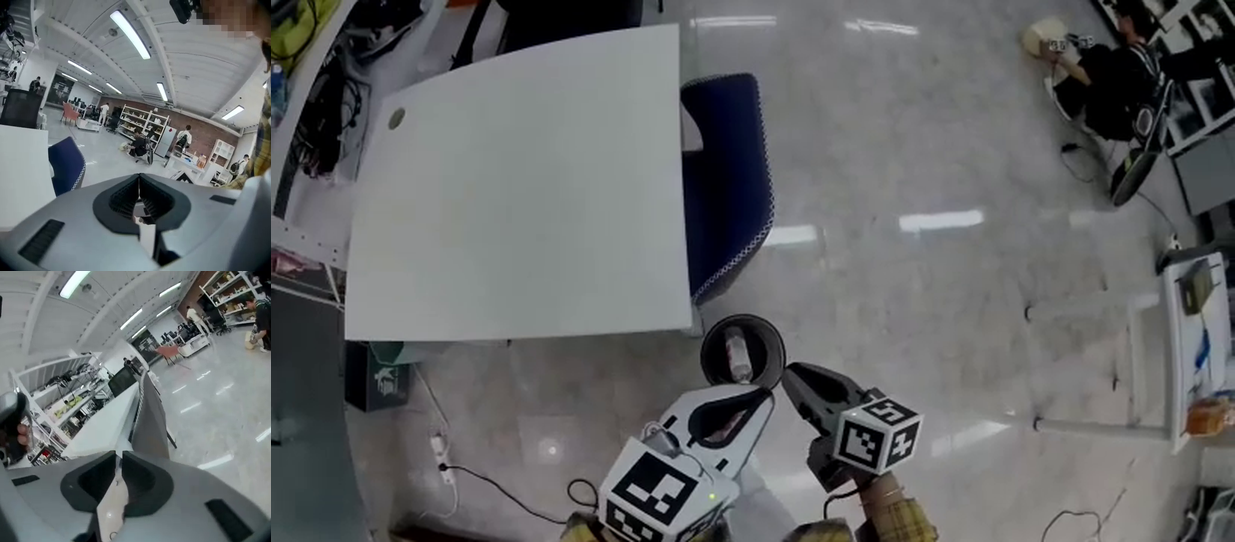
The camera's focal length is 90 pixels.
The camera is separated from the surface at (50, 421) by seventy centimetres.
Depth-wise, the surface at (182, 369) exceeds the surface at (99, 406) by eighty-two centimetres.
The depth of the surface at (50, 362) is ninety-four centimetres.
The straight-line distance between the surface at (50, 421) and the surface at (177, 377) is two hundred sixty-eight centimetres.
